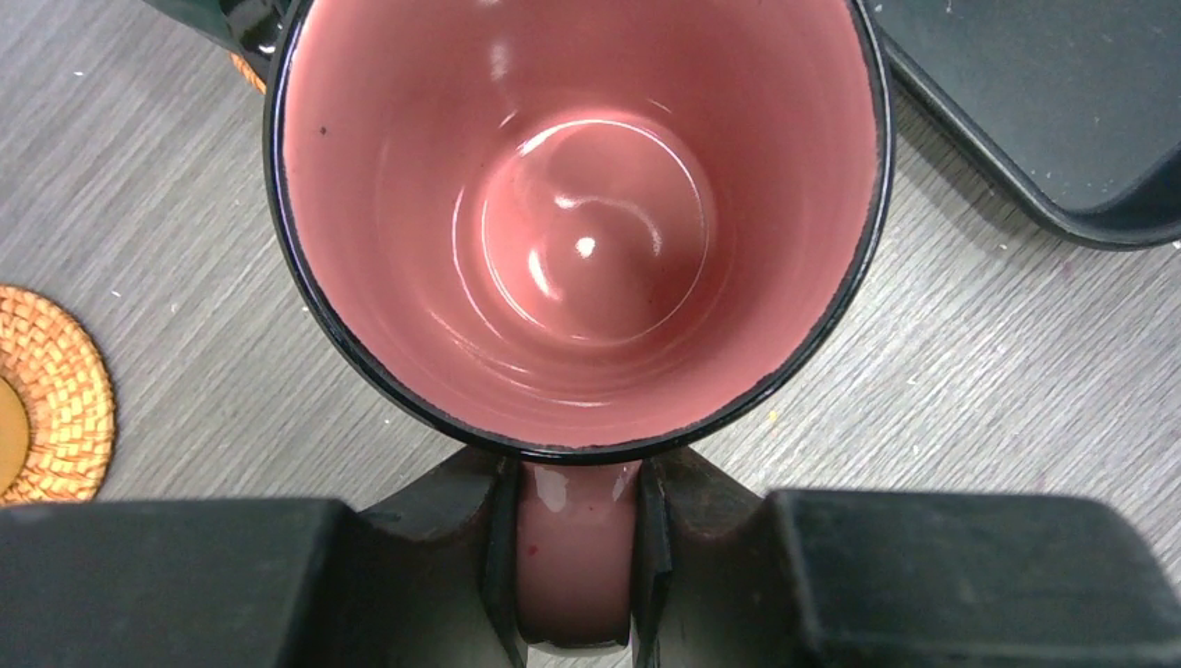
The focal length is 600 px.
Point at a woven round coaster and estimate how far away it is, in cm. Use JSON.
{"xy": [50, 362], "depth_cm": 23.0}
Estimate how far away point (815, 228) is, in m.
0.09
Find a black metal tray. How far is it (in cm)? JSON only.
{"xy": [1043, 77], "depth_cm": 20.7}
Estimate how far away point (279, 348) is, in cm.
22.8
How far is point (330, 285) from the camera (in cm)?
8.3
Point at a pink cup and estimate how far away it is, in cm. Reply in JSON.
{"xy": [580, 174], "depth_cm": 12.8}
